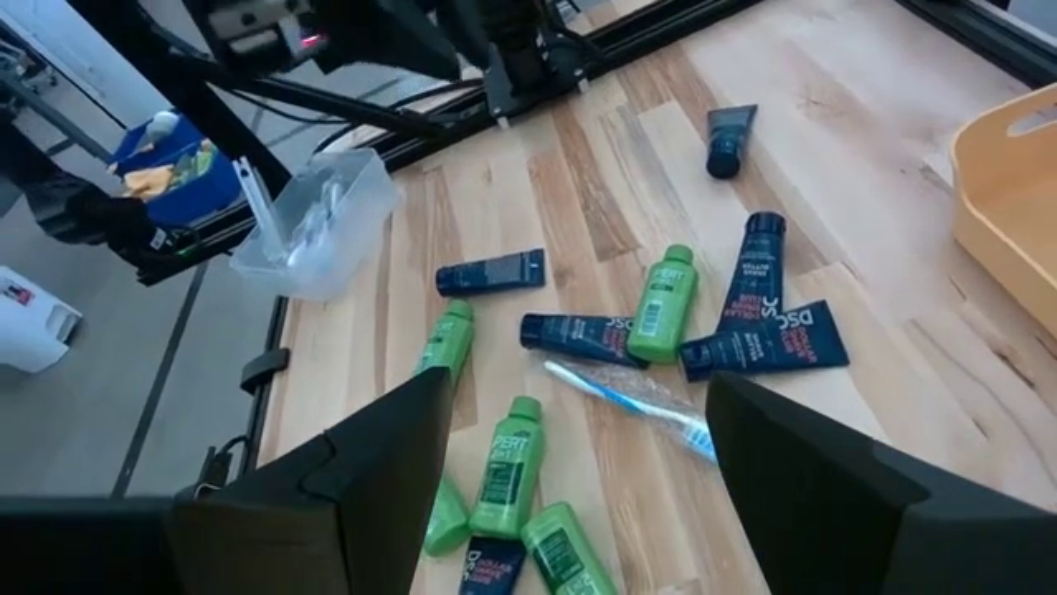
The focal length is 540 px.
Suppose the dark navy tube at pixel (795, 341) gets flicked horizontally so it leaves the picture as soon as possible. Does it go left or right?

right

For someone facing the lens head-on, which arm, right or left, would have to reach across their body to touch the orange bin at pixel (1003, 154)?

right

